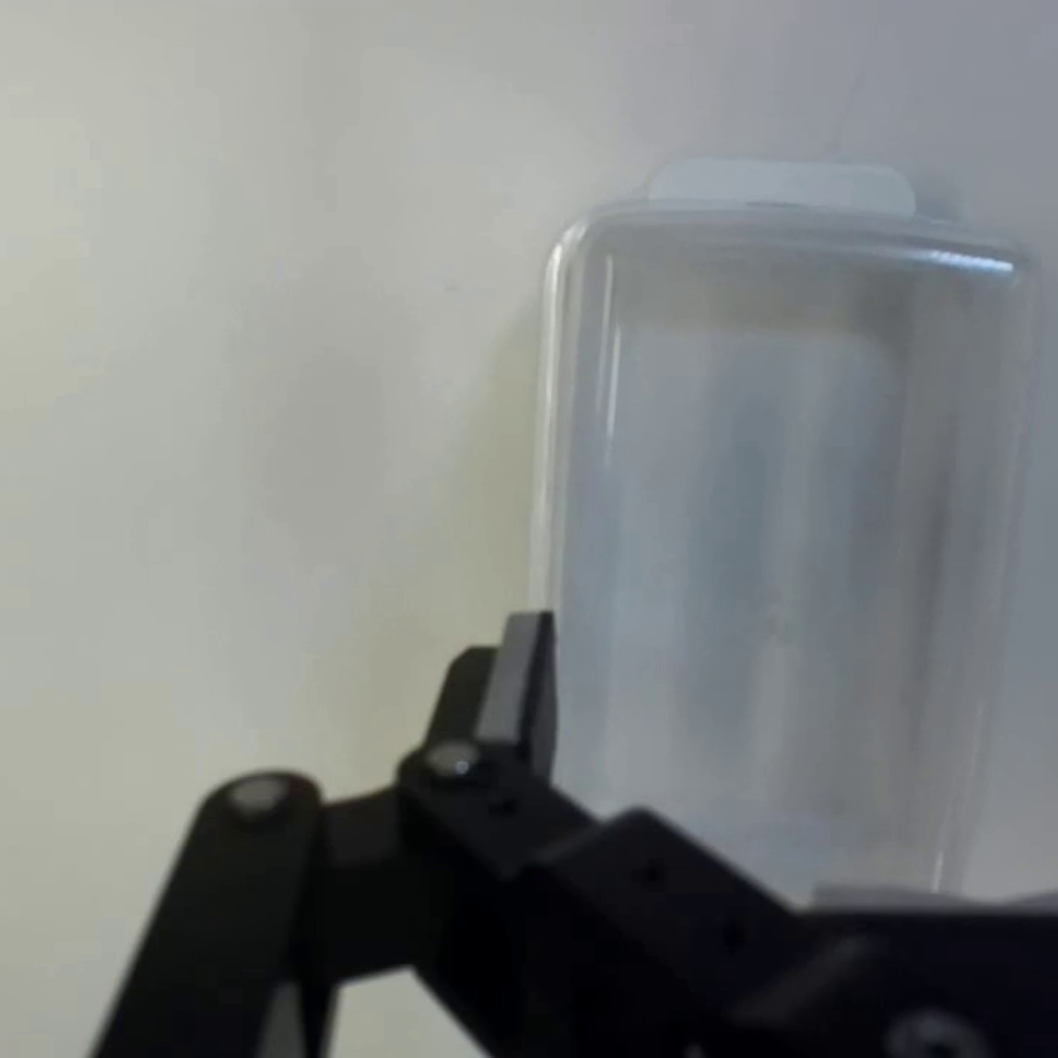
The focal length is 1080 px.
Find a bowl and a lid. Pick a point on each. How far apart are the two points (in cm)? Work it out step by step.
Bowl: at (783, 472), depth ≈ 26.0 cm
Lid: at (783, 184), depth ≈ 24.9 cm
Offset in the image plane ≈ 6.6 cm
Depth offset = 26.0 − 24.9 = 1.1 cm
Distance = √(offset in the image plane² + depth offset²) = √(6.6² + 1.1²) = 6.7 cm
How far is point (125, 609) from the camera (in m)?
0.277
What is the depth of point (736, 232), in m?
0.248
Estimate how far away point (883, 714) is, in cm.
27.2
